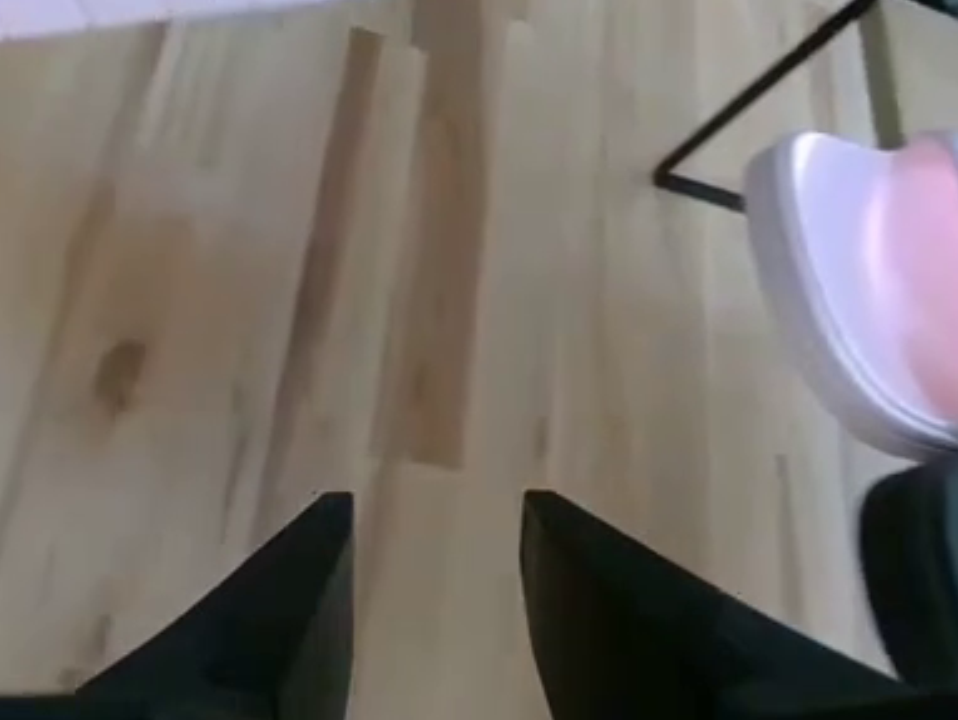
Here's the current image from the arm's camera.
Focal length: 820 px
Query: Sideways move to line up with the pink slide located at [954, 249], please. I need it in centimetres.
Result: right by 15.3
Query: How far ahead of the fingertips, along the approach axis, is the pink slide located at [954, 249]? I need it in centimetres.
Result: 13.2
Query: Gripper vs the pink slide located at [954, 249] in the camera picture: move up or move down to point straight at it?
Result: up
